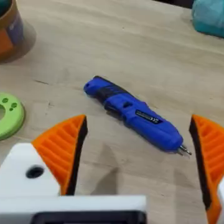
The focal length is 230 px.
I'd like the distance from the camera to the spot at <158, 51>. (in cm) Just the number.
47.3
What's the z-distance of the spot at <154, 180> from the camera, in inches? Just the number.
14.8
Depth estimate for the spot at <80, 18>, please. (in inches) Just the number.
18.1
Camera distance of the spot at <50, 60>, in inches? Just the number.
17.5
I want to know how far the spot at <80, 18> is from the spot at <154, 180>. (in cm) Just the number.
34.0
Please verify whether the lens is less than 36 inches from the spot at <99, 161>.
yep
